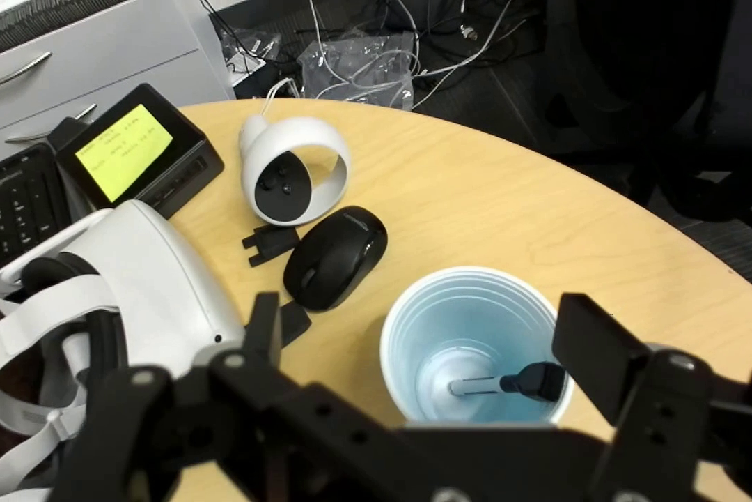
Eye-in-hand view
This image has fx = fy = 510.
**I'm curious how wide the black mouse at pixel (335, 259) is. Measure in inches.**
2.3 in.

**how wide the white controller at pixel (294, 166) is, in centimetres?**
9.0 cm.

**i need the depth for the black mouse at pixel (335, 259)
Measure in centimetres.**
39.7 cm.

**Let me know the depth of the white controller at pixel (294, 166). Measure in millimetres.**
445 mm.

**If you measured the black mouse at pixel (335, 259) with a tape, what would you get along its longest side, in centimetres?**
9.3 cm.

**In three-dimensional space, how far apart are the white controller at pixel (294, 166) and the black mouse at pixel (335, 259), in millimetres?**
99 mm.

